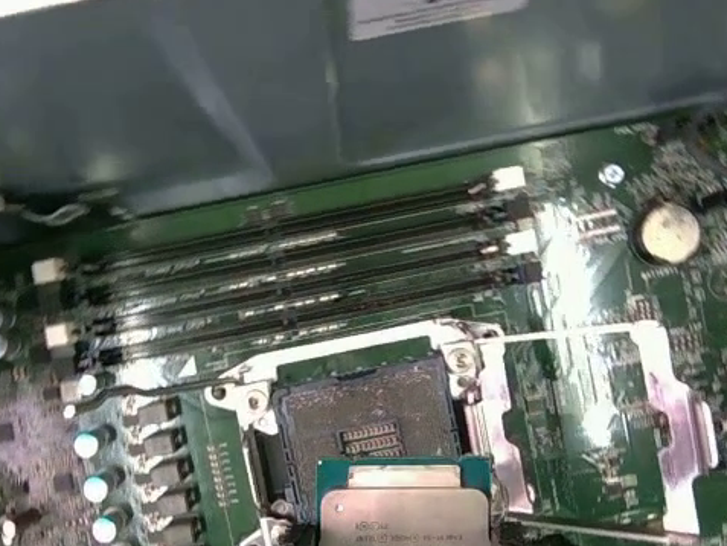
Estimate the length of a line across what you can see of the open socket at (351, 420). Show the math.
True size ≈ 6.9 cm
Edge pixels: (261, 460), (448, 378)
Apparent size = √((448 - 261)² + (460 - 378)²) = 204 px
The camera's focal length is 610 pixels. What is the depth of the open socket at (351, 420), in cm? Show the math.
Distance = focal length · true size / apparent size = 610 · 6.9 / 204 = 20.6 cm
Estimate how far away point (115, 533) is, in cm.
19.7
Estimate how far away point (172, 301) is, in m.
0.20
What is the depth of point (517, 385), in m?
0.21
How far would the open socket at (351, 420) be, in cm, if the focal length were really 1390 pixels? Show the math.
Distance = focal length · true size / apparent size = 1390 · 6.9 / 204 = 47.0 cm
